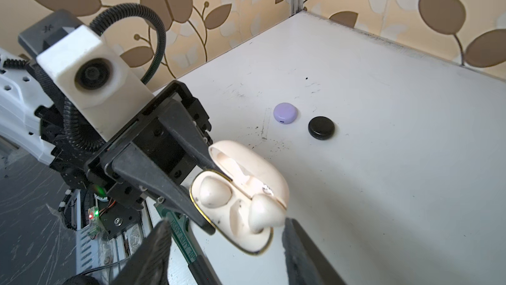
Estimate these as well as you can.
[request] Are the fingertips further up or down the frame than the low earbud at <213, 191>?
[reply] In the frame, the fingertips appear further down.
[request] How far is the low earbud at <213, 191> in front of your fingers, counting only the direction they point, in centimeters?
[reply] 2.6 centimeters along the approach axis.
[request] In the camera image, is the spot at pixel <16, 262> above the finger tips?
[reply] No.
